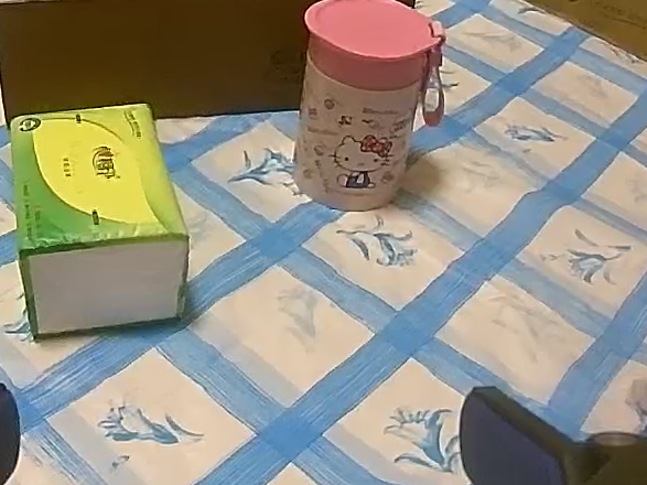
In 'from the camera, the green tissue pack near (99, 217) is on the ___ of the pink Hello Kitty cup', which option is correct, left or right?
Left.
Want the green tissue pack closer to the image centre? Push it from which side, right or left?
Left.
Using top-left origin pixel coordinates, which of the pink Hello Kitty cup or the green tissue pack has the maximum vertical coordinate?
The green tissue pack.
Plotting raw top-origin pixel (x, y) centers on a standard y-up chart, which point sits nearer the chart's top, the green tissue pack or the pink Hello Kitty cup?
The green tissue pack.
